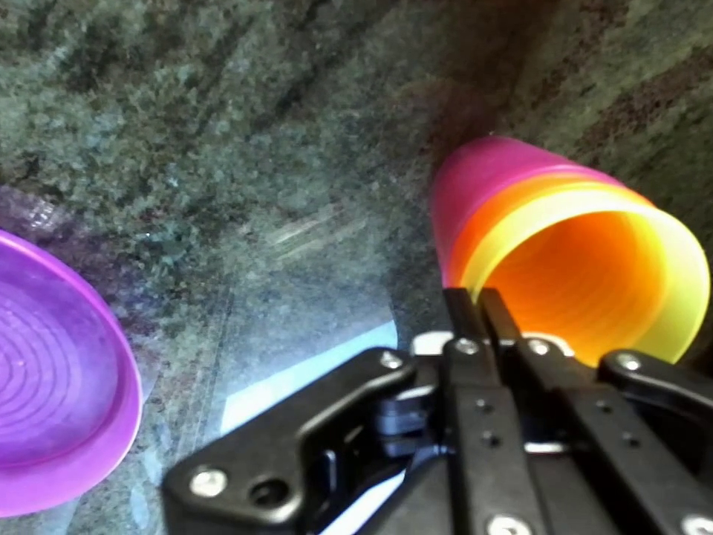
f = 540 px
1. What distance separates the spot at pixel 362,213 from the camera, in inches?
10.8in
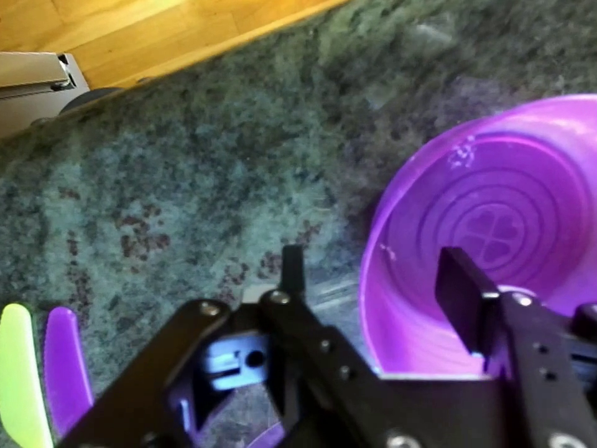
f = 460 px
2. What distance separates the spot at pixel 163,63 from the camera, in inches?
40.7in
